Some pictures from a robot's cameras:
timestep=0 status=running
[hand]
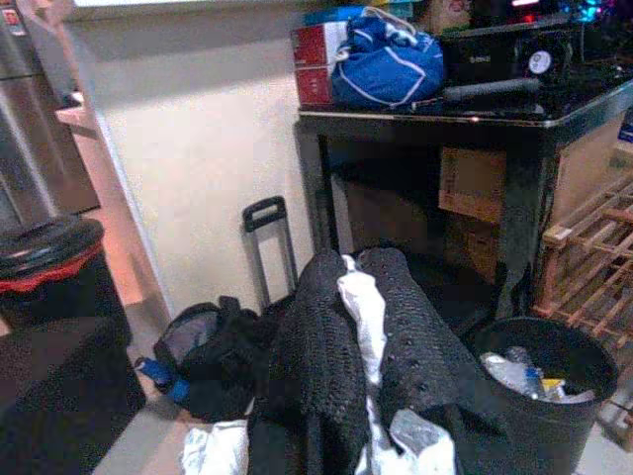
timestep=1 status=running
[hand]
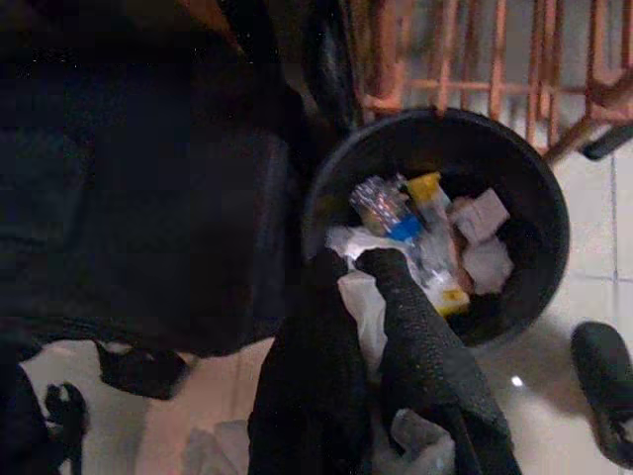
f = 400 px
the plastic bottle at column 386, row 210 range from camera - 19.6 in
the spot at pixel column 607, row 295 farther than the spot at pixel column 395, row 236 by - 3.3 in
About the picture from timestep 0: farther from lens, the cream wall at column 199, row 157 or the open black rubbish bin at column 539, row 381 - the cream wall
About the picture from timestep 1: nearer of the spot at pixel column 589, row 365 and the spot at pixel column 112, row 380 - the spot at pixel column 589, row 365
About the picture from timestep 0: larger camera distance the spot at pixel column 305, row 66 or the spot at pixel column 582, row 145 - the spot at pixel column 305, row 66
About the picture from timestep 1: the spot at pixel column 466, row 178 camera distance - 20.7 in
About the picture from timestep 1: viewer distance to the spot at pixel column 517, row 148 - 16.5 in
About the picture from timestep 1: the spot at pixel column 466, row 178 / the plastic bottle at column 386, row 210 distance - 4.8 in
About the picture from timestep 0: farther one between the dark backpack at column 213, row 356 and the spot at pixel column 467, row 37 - the spot at pixel column 467, row 37
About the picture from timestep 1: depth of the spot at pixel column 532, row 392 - 22.5 in
